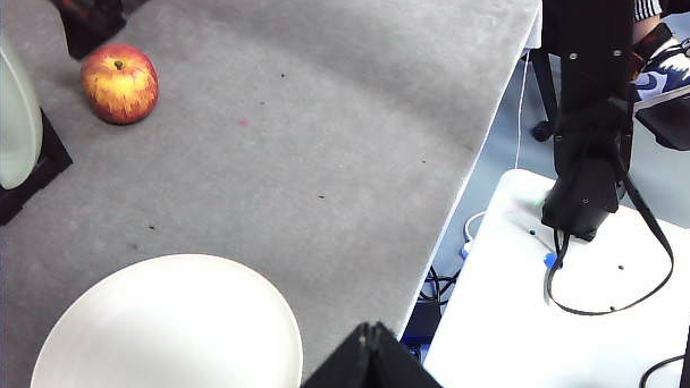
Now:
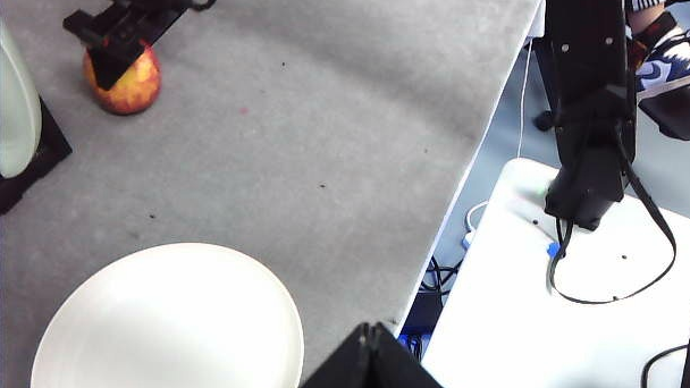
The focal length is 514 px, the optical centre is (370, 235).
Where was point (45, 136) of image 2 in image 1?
[46, 147]
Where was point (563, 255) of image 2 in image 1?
[560, 266]
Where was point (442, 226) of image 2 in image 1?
[440, 236]
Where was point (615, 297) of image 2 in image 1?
[613, 308]
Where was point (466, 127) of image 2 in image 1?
[465, 138]
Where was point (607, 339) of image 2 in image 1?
[605, 349]
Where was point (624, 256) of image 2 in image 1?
[621, 267]
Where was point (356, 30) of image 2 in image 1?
[355, 41]
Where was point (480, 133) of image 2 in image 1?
[478, 144]
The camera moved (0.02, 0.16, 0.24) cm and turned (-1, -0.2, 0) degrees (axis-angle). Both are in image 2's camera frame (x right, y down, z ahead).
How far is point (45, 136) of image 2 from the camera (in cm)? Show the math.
Same point in image 1: (46, 147)
Lens distortion: small
Corrected for the turn = (46, 147) rotated by (1, 0.2, 0) degrees = (47, 138)
Disparity in x = 47 - 45 = 2 px, too small to triangulate
Depth ≈ 48.2 cm
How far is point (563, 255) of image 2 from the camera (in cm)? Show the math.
Same point in image 1: (560, 266)
Lens distortion: small
Corrected for the turn = (560, 266) rotated by (1, 0.2, 0) degrees = (562, 257)
Disparity in y = 257 - 255 = 2 px, too small to triangulate
Depth ≈ 50.6 cm
